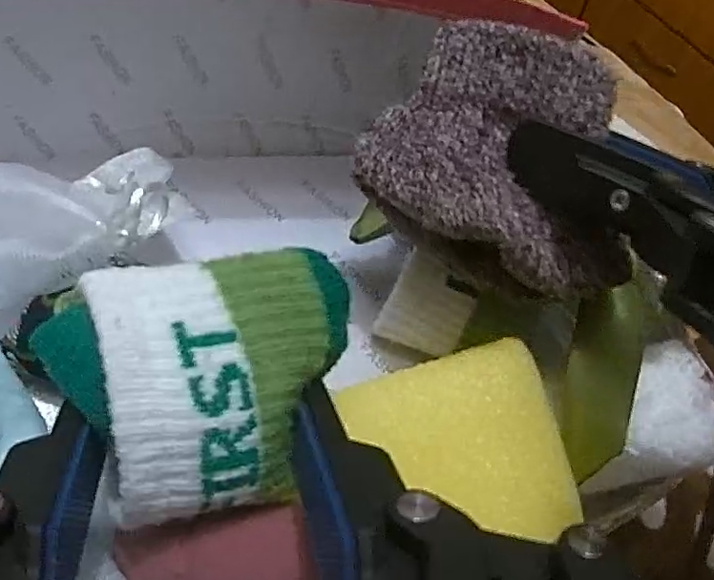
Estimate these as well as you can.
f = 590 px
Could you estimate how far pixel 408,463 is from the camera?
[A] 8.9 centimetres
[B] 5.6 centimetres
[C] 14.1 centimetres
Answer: C
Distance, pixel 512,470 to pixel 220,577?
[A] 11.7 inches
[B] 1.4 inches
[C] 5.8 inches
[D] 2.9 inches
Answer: D
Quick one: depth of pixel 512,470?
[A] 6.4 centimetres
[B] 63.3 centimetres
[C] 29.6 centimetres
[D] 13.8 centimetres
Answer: D
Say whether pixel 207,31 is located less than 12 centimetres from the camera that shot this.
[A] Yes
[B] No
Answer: B
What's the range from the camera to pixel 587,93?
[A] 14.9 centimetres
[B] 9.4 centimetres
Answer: A
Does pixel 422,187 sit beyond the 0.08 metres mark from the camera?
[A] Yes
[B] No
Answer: A
